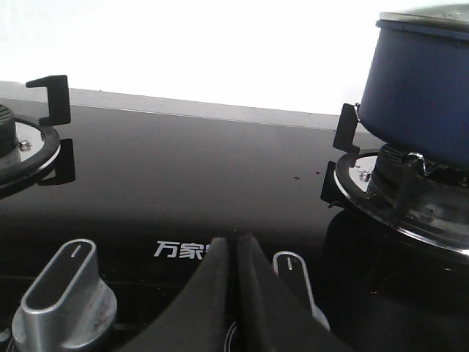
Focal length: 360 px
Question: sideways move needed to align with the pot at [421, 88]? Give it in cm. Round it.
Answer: Close to 13 cm to the right.

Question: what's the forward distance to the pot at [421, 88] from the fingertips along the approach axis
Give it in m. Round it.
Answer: 0.15 m ahead.

